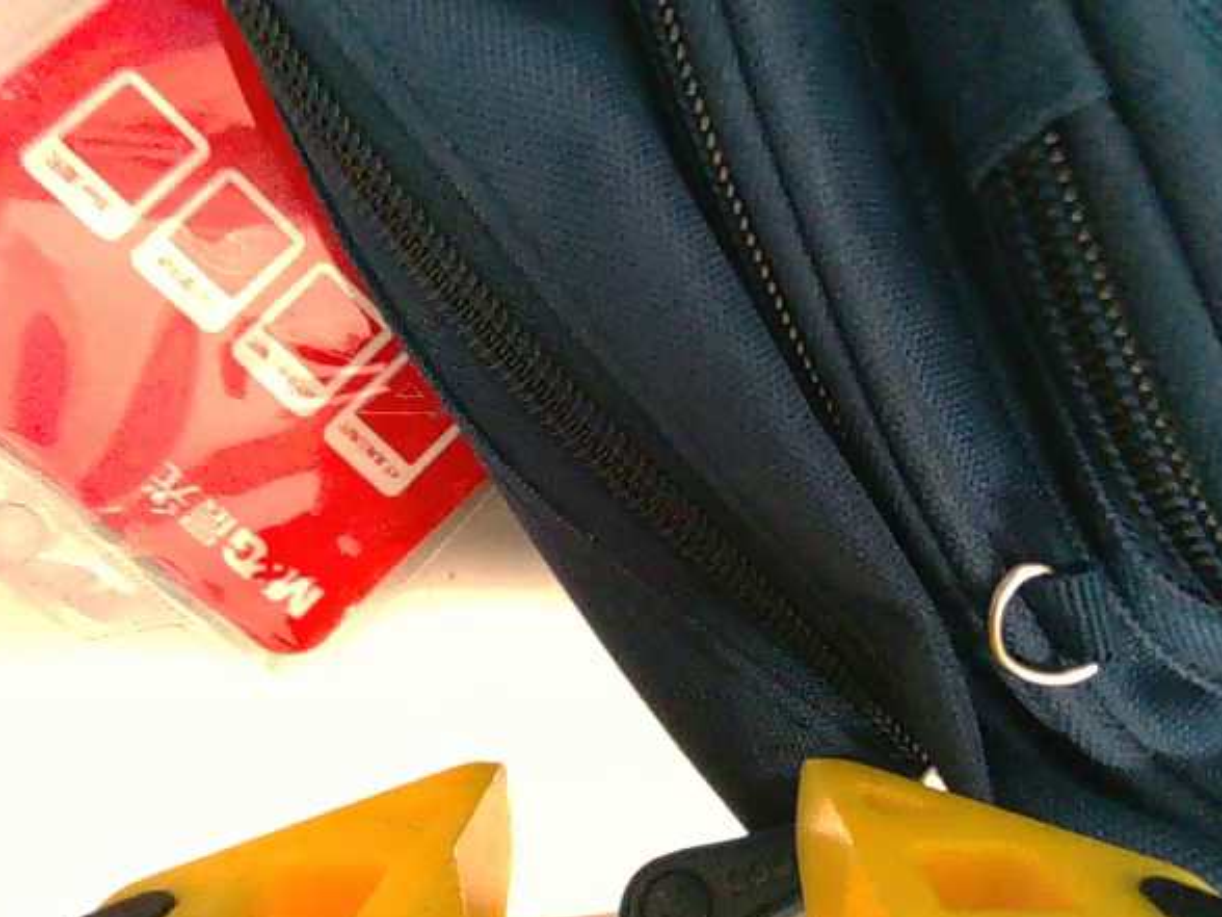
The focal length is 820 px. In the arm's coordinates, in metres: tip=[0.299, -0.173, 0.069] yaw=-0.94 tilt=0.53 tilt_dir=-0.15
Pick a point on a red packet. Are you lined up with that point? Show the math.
Red packet: pixel (204, 396)
Going straight down, the gripper lands at: (546, 683)
Gap right in the image: about -0.049 m
Gap up in the image: about 0.048 m
Image right, in the arm's axes = (cos(yaw), sin(yaw)) = (cos(-0.94), sin(-0.94)) = (0.590, -0.808)
Image up, in the arm's axes = (-sin(yaw), cos(yaw)) = (0.808, 0.590)
Move = gap right * image right + gap up * image up = -0.049 * (0.590, -0.808) + 0.048 * (0.808, 0.590) = (0.010, 0.068) m
New position = tip + move = (0.299, -0.173) + (0.010, 0.068) = (0.309, -0.105) m
Length of the move = sqrt(0.010^2 + 0.068^2) = 0.069 m
Lined up (within 0.02 m)? 0.069 >= 0.02, so no
